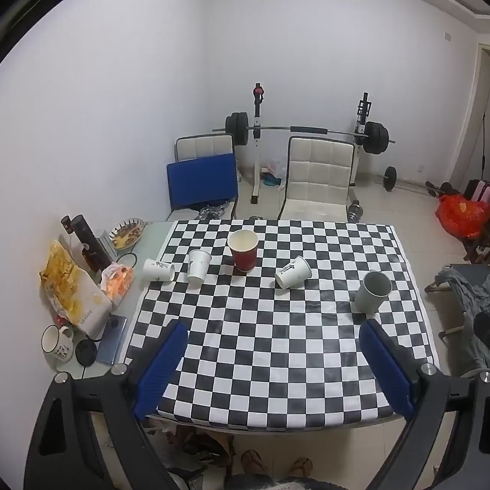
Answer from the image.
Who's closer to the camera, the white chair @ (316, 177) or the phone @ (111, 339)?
phone
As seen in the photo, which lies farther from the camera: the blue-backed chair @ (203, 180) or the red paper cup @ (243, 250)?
blue-backed chair
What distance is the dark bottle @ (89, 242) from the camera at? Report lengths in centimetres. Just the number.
54.9
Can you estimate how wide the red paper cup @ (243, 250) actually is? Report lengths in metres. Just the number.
0.073
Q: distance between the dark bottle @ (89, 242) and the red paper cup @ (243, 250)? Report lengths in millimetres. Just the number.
488
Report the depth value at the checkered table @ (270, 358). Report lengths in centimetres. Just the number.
52.2
